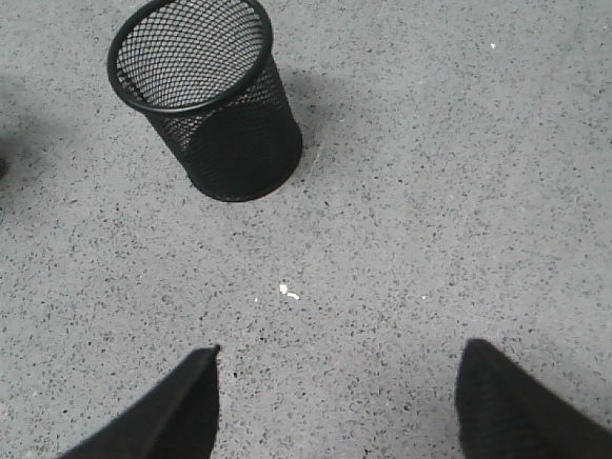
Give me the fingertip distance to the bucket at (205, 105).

The gap is 181mm.

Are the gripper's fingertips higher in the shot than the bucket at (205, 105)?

No.

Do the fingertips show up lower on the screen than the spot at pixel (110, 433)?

No.

